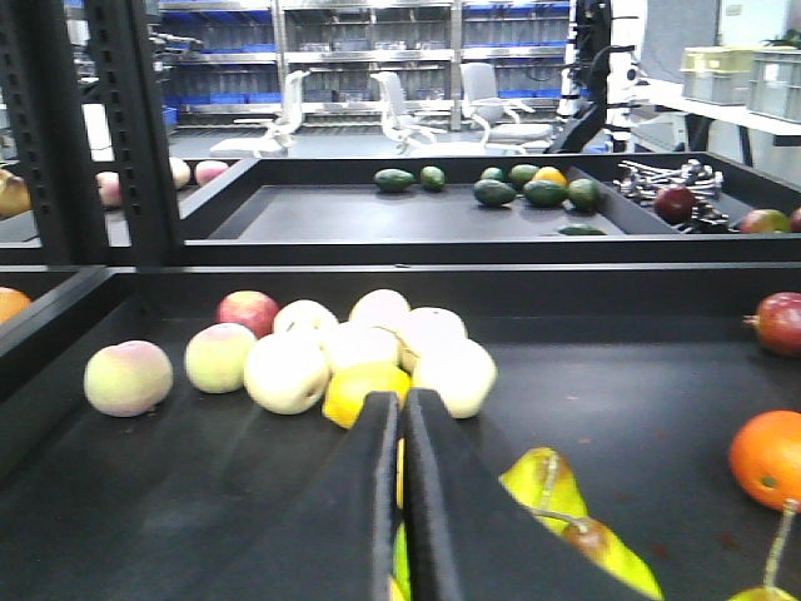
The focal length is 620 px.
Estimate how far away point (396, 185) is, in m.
1.505
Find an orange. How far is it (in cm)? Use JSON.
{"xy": [766, 447], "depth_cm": 48.5}
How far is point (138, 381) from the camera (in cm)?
62.7
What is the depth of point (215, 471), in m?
0.564
